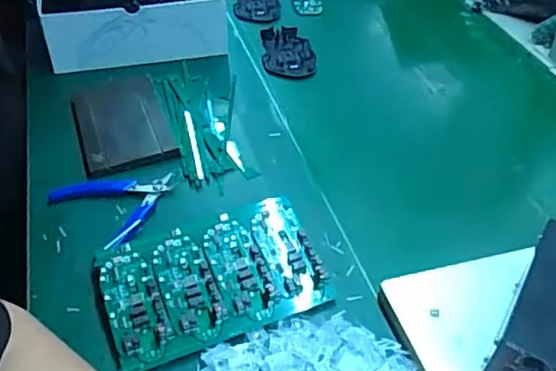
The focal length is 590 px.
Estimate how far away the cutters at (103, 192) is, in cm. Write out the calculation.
Endpoints: (47, 195), (174, 185)
Physical size ≈ 12.8 cm
Size in the image = √((174 - 47)² + (195 - 185)²) = 127 px
Depth = focal length · physical size / size in the image = 590 · 12.8 / 127 = 59.5 cm
